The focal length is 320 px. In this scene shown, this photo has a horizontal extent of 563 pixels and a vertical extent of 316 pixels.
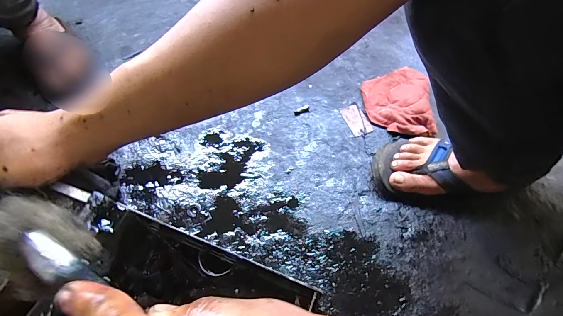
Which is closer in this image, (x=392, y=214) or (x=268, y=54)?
(x=268, y=54)

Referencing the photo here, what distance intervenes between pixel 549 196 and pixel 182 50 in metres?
0.61

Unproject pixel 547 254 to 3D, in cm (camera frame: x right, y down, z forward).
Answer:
(39.7, 14.4, 47.3)

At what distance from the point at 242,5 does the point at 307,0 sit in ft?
0.14

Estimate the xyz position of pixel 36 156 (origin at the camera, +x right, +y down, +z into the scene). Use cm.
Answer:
(-17.8, -0.1, 23.0)

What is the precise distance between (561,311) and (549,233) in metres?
0.11

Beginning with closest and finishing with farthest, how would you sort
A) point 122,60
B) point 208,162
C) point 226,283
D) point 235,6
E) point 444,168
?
point 235,6
point 226,283
point 444,168
point 208,162
point 122,60

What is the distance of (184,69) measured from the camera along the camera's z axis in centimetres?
22.2

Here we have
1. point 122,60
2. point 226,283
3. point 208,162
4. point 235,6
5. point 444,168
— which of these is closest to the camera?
point 235,6

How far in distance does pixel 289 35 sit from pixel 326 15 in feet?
0.09

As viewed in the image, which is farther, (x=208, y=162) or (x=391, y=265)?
(x=208, y=162)

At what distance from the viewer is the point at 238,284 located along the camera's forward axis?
1.457 feet

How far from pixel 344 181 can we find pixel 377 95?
0.668 ft

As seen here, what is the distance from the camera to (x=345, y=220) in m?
0.51

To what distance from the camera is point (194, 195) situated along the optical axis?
1.758 feet

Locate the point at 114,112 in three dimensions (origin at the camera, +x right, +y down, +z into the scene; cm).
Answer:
(-12.3, -3.4, 23.4)

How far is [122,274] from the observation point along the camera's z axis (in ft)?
0.81

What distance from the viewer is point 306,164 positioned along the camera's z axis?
0.56 meters

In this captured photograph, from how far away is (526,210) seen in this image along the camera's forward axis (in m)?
0.50

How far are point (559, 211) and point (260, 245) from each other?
48.1cm

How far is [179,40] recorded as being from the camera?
0.22 m

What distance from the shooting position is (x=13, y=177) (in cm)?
22.9

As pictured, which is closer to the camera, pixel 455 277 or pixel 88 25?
pixel 455 277
